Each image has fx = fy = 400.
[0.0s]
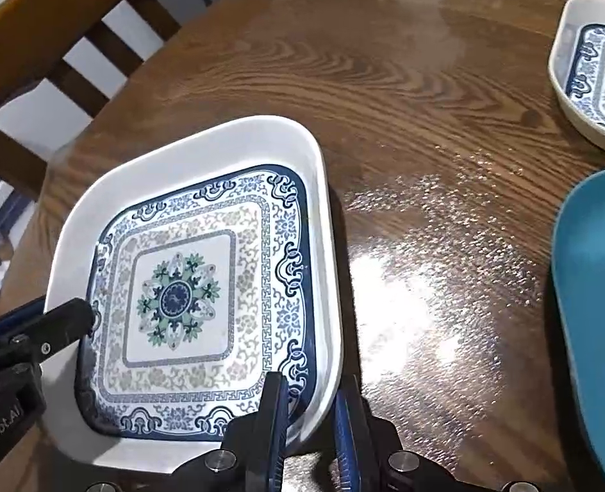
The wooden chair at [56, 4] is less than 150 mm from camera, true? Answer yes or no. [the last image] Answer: No
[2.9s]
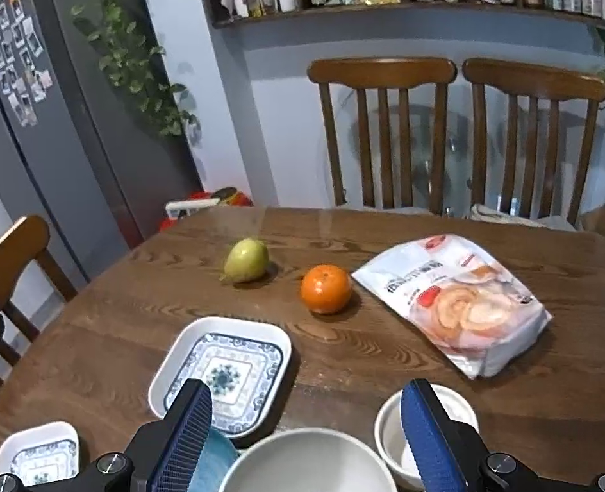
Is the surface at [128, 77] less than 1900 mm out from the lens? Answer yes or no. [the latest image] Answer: Yes
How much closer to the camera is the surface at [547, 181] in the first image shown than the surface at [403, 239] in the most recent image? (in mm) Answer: 428 mm
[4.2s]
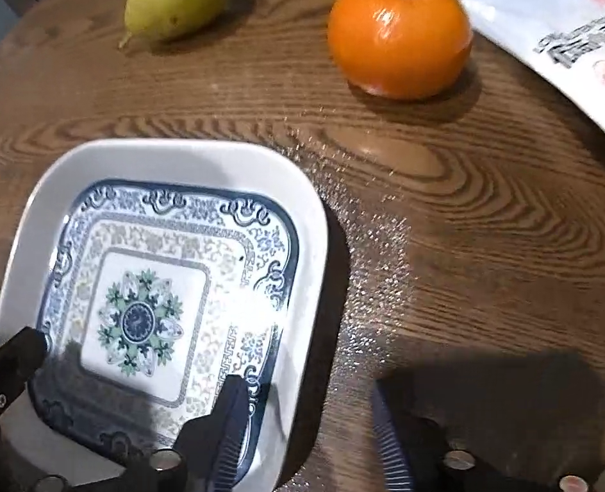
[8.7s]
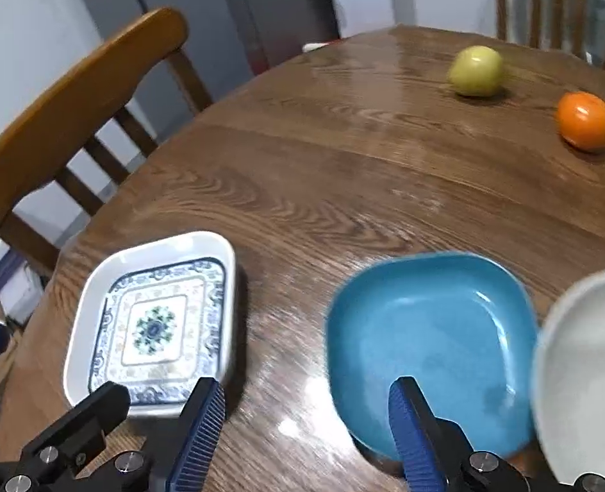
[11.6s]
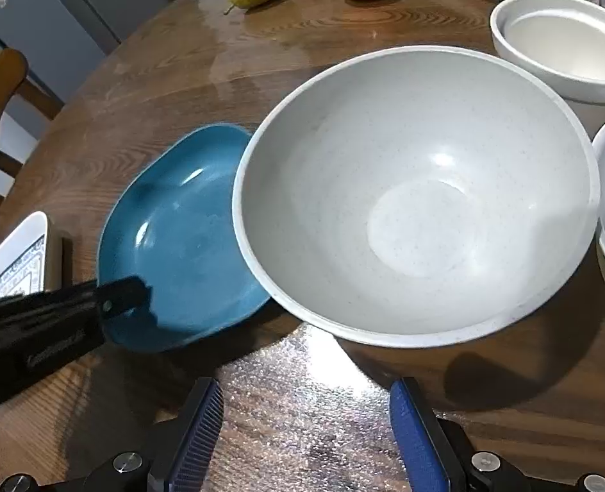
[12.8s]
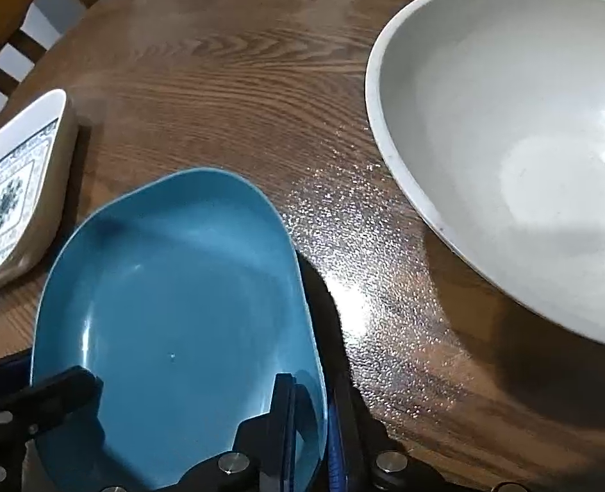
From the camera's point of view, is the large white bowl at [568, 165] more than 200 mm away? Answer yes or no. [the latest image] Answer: No
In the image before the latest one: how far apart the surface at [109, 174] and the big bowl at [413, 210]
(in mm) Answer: 265 mm
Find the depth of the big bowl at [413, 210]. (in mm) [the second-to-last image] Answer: 185 mm
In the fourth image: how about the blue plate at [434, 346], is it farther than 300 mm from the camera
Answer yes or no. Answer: No
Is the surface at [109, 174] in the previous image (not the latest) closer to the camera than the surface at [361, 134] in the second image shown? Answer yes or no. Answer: Yes
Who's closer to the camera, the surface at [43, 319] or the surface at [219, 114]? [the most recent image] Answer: The surface at [43, 319]
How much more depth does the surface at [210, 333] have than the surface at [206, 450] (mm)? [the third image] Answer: 69 mm
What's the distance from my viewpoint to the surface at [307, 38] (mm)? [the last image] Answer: 212 mm
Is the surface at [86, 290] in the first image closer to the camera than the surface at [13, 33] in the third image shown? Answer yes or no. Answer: Yes
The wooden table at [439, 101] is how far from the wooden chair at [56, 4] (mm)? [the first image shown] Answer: 370 mm
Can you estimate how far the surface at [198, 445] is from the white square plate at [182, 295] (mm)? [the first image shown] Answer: 62 mm
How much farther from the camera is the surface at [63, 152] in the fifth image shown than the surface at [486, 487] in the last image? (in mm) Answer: 294 mm
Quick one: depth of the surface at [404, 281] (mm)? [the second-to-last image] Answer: 170 mm
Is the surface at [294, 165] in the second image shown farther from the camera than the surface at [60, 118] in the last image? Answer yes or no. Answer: Yes
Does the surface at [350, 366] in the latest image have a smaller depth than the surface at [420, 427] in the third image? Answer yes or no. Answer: No
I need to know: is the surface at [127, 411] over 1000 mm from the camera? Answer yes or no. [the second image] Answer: No
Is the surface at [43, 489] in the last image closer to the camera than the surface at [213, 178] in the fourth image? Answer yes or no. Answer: Yes
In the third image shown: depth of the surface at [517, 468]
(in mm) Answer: 115 mm
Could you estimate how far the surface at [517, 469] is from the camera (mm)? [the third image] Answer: 114 mm
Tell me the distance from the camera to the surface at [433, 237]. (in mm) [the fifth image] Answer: 176 mm
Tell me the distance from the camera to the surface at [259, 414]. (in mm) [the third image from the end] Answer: 235 mm
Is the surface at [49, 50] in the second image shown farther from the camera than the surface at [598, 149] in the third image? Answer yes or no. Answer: Yes
